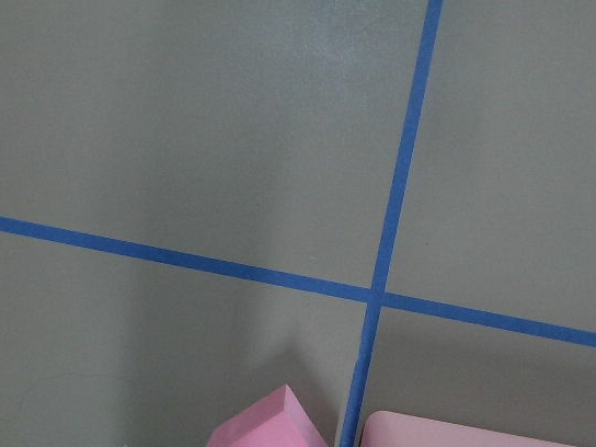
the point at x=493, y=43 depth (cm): 36
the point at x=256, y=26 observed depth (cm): 36
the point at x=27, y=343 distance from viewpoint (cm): 35
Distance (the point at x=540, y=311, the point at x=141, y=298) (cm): 28
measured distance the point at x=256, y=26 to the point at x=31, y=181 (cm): 19
